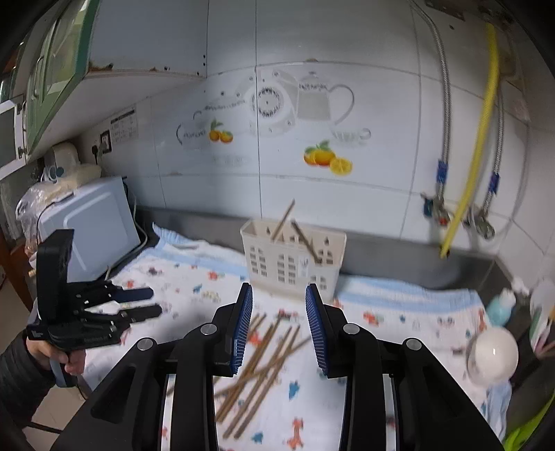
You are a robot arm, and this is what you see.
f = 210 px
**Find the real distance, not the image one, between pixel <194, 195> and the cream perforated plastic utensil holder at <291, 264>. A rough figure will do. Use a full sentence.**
Taking depth into account, pixel <194, 195> and the cream perforated plastic utensil holder at <291, 264> are 34 centimeters apart.

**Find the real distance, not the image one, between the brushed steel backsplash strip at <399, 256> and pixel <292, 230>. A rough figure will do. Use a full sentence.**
Taking depth into account, the brushed steel backsplash strip at <399, 256> and pixel <292, 230> are 25 centimeters apart.

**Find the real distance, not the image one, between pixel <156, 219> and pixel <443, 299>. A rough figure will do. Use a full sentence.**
Taking depth into account, pixel <156, 219> and pixel <443, 299> are 86 centimeters apart.

